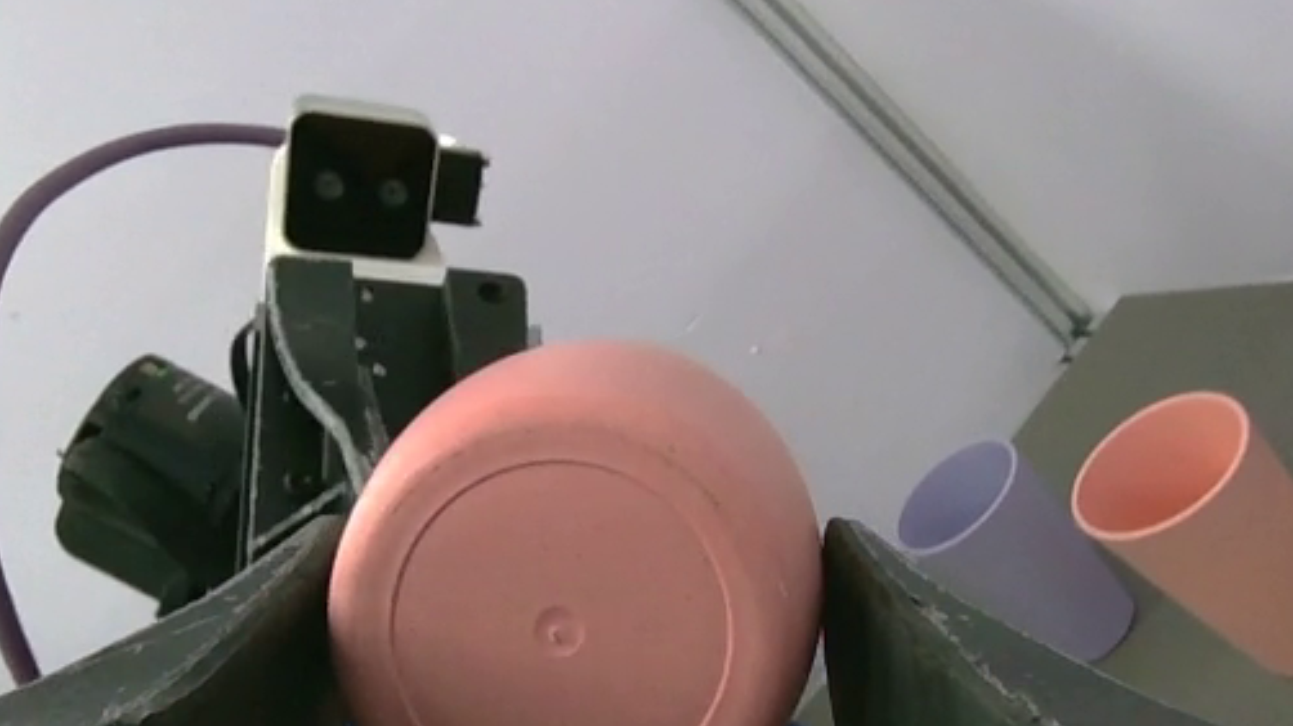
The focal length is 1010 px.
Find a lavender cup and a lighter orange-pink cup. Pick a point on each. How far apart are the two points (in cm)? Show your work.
Lavender cup: pixel (1013, 552), depth ≈ 55.3 cm
Lighter orange-pink cup: pixel (1227, 531), depth ≈ 45.0 cm
Difference across the image ≈ 6.2 cm
Depth difference = 55.3 − 45.0 = 10.3 cm
Distance = √(difference across the image² + depth difference²) = √(6.2² + 10.3²) = 12.0 cm
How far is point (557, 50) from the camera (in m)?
0.805
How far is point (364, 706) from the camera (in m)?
0.115
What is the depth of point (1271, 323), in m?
0.674
